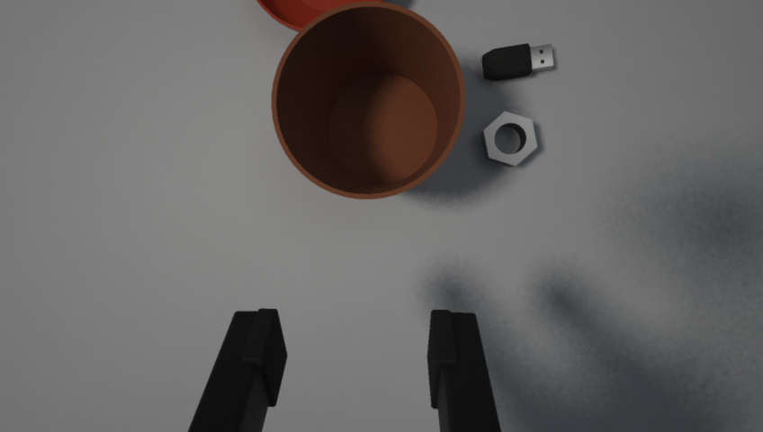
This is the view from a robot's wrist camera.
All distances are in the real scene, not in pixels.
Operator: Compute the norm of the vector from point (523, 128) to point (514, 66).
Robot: 3.4 cm
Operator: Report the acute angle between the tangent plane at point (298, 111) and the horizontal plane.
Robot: 85 degrees
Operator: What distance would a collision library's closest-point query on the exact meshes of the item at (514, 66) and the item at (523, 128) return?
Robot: 1.9 cm
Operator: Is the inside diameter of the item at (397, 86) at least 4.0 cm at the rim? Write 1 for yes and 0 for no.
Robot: 1
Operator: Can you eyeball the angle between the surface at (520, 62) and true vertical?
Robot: 90 degrees
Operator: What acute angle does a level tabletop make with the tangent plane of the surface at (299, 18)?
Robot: 34 degrees
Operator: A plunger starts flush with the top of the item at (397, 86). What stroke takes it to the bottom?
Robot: 6.9 cm
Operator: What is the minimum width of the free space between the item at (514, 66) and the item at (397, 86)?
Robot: 2.9 cm
